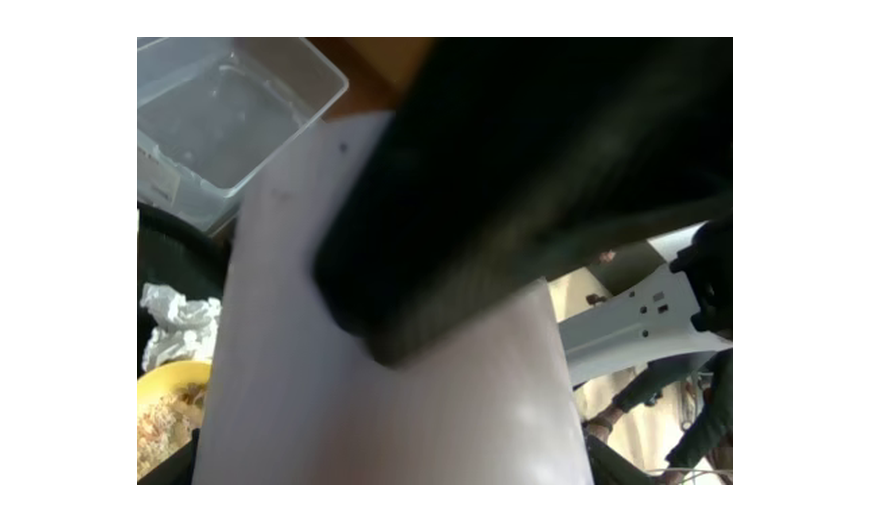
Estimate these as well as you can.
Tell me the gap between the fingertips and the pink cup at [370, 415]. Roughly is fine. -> My estimate: 3 cm.
